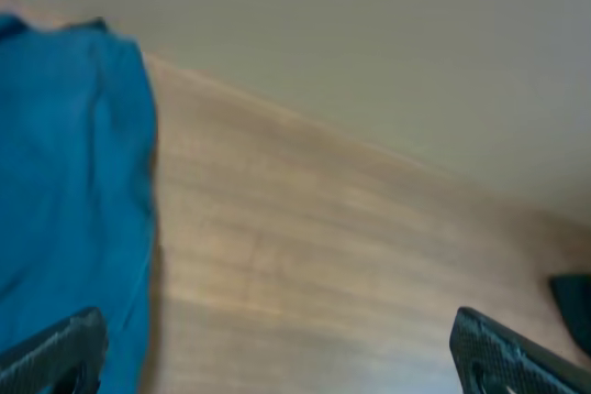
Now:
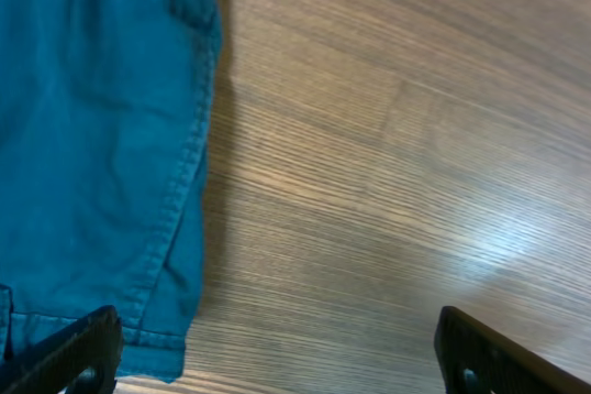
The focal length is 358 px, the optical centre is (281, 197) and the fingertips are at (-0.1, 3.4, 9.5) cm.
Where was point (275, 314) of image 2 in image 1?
[198, 384]
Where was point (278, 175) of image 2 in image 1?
[193, 291]
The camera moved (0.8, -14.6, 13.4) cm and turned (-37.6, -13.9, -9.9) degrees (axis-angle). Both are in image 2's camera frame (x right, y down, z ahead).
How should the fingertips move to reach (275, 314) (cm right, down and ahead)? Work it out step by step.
Same point in image 1: (198, 384)
Lens distortion: small
Without the rotation = (198, 384) rotated by (37.6, 13.9, 9.9) degrees = (285, 125)
Disparity in y = 125 - 314 = -189 px
Pixels from centre = 125 - 197 = -72 px
Depth = (focal length × move down - pixels from centre × move ahead) / disparity = (358 × (-14.6) - (-72) × 13.4) / (-189) = (-5226.8 - (-964.8)) / (-189) = -4262 / (-189) = 22.6 cm
Right of the camera = (x - centre x) × depth / focal length = (275 - 281) × 22.6 / 358 = -0.4 cm
Down from the camera = (y - centre y) × depth / focal length = (314 - 197) × 22.6 / 358 = 7.4 cm
Offset = (right, down, depth) - fingertips = (-0.4, 7.4, 22.6) - (-0.1, 3.4, 9.5) = (-0.3, 4.0, 13.1) cm
Between the fingers? no
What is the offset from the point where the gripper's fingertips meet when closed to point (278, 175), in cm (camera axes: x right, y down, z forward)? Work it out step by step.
Same point in image 1: (193, 291)
Lens distortion: small
Without the rotation = (193, 291) rotated by (37.6, 13.9, 9.9) degrees = (288, 37)
Disparity in y = 37 - 175 = -138 px
Pixels from centre = 37 - 197 = -160 px
Depth = (focal length × move down - pixels from centre × move ahead) / disparity = (358 × (-14.6) - (-160) × 13.4) / (-138) = (-5226.8 - (-2144)) / (-138) = -3082.8 / (-138) = 22.3 cm
Right of the camera = (x - centre x) × depth / focal length = (278 - 281) × 22.3 / 358 = -0.2 cm
Down from the camera = (y - centre y) × depth / focal length = (175 - 197) × 22.3 / 358 = -1.4 cm
Offset = (right, down, depth) - fingertips = (-0.2, -1.4, 22.3) - (-0.1, 3.4, 9.5) = (-0.1, -4.8, 12.8) cm
Between the fingers? no
